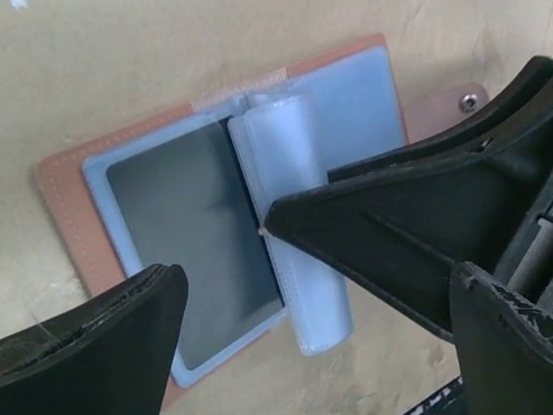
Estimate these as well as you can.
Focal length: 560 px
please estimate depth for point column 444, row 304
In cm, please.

Approximately 18.9 cm

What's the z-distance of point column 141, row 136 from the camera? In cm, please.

Approximately 20.5 cm

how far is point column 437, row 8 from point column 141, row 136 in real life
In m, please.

Approximately 0.170 m

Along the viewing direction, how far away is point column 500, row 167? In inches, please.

Approximately 6.7 in

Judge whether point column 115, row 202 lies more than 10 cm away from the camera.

Yes

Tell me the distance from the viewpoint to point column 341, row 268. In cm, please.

Approximately 19.9 cm

